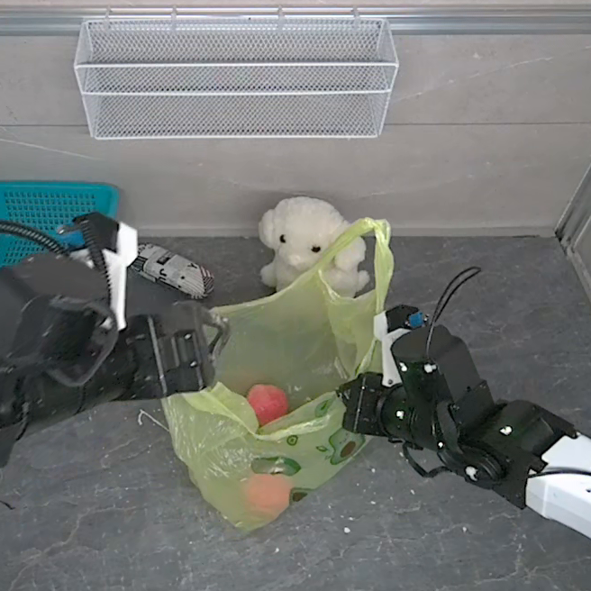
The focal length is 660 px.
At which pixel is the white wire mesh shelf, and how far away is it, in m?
(340, 85), 0.900 m
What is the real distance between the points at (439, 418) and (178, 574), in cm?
43.3
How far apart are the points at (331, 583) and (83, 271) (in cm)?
62.1
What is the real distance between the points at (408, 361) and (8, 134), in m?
0.790
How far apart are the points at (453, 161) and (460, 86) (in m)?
0.147
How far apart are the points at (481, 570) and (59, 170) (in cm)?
90.8
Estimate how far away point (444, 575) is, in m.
0.856
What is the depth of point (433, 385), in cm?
61.2
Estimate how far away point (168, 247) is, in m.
1.195
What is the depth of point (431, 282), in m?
1.167
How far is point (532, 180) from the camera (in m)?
1.172
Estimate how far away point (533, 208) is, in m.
1.236
